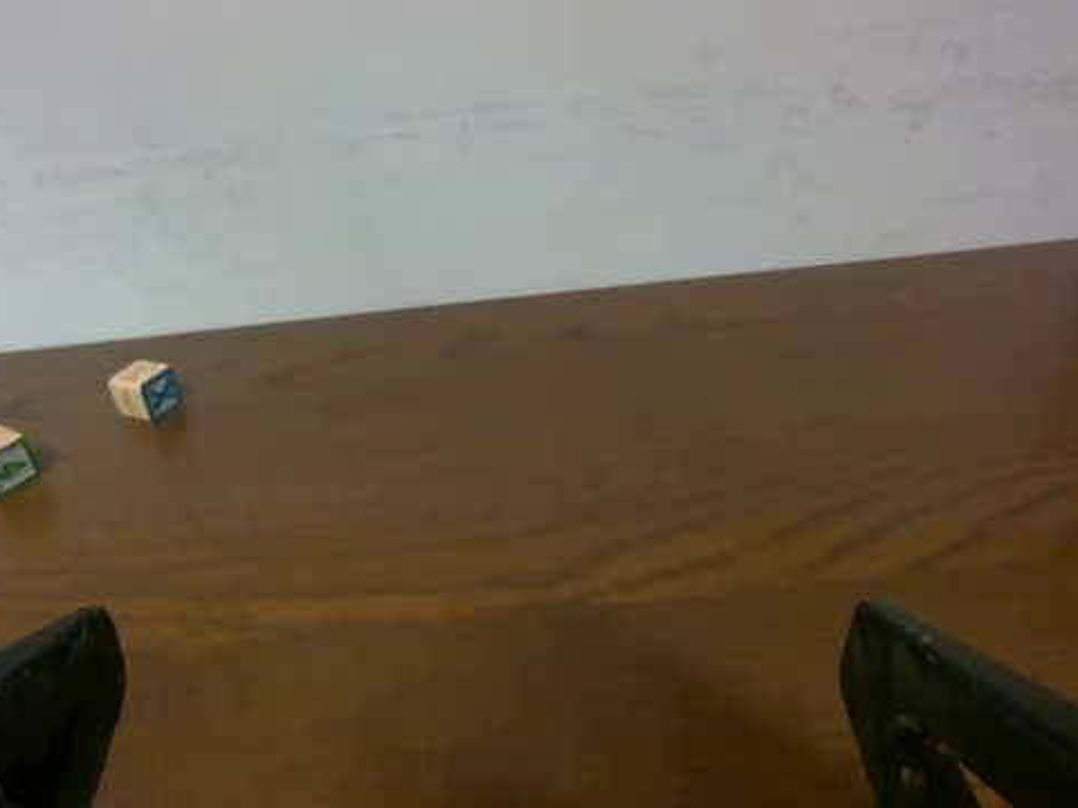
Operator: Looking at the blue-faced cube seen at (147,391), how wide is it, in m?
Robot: around 0.043 meters
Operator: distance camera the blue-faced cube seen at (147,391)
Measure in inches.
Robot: around 19.2 inches
